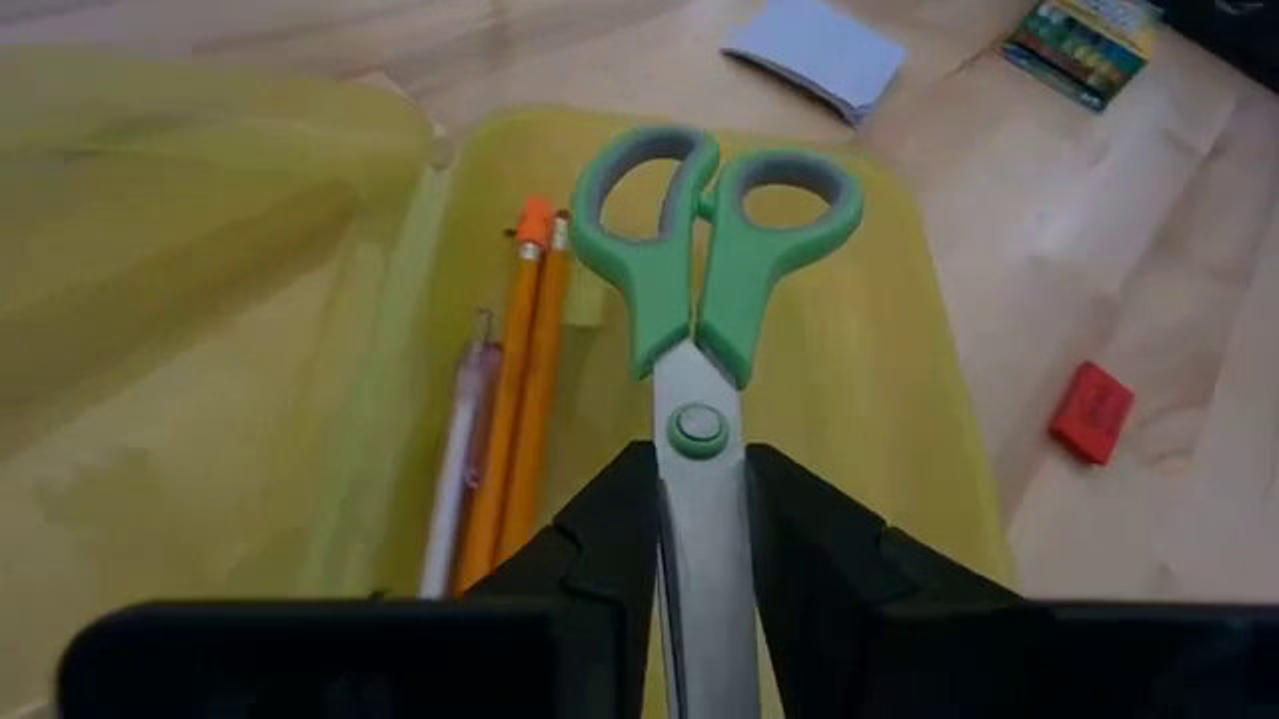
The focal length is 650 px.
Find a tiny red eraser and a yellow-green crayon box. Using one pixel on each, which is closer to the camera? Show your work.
Tiny red eraser: at (1094, 410), depth ≈ 24.0 cm
Yellow-green crayon box: at (1082, 40), depth ≈ 37.5 cm
Depths: 24.0 < 37.5
Closer: tiny red eraser
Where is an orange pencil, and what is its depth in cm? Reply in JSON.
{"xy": [500, 468], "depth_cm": 17.0}
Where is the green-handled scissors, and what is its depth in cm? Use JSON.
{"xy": [694, 356], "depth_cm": 11.4}
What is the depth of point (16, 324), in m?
0.164
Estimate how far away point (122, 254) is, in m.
0.181
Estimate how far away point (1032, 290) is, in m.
0.279
